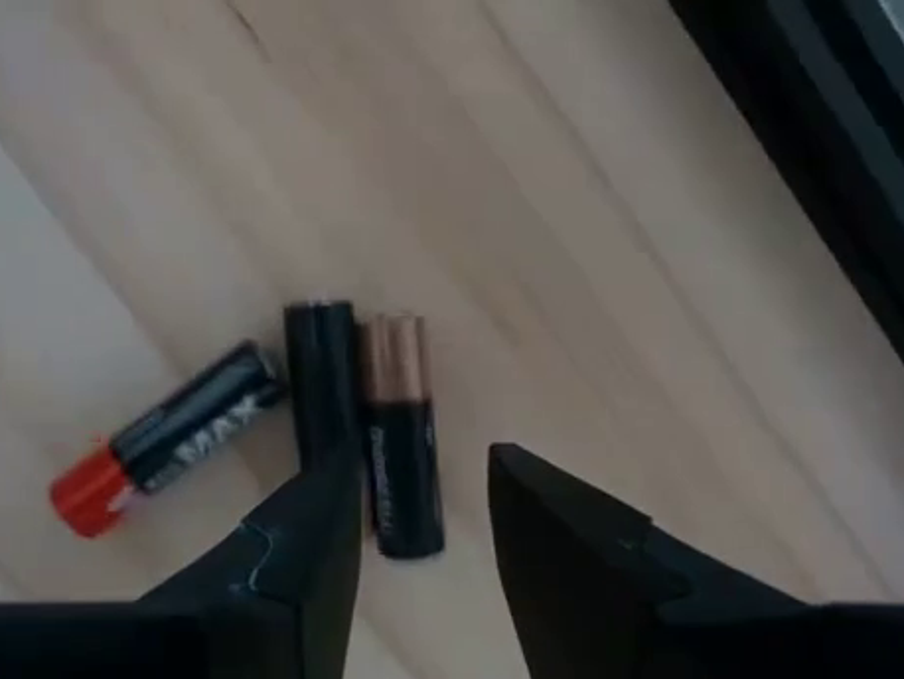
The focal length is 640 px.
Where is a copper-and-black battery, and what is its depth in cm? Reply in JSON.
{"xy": [399, 433], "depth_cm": 12.6}
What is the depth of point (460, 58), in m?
0.14
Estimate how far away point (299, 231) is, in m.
0.14
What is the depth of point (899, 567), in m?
0.15
